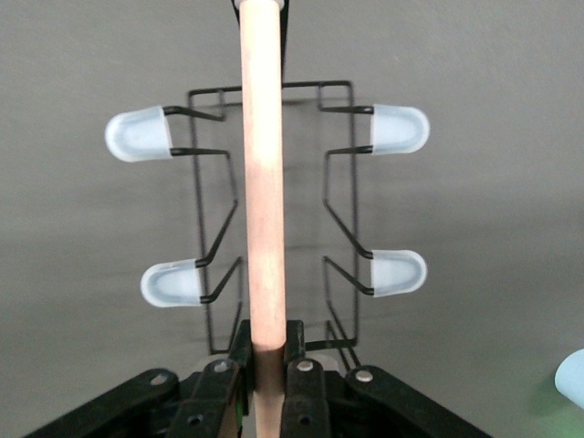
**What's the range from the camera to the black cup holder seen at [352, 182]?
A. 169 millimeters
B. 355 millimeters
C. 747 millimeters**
B.

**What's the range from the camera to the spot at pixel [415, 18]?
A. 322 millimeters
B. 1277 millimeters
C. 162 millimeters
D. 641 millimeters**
A.

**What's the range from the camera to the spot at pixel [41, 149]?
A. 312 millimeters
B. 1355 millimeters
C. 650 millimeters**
A.

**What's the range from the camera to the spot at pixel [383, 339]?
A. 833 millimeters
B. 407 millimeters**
B.

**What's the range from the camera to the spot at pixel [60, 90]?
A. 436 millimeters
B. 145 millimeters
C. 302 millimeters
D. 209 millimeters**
C.

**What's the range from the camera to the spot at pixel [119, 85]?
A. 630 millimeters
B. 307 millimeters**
B.

